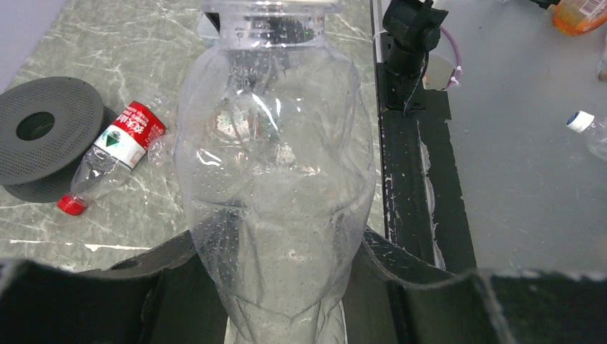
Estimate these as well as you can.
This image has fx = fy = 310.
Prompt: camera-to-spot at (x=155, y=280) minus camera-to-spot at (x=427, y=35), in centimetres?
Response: -40.8 centimetres

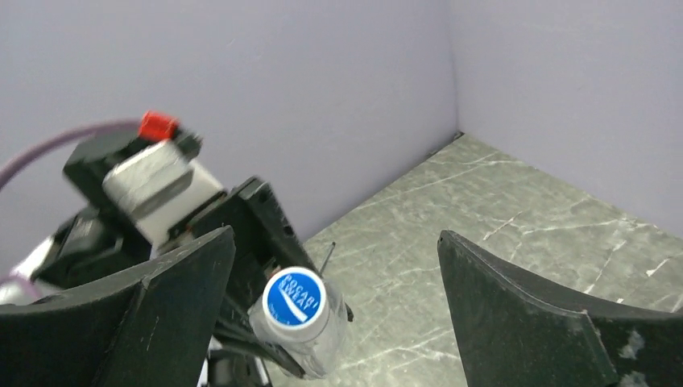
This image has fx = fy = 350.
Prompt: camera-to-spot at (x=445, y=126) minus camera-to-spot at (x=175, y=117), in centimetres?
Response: 33.6 centimetres

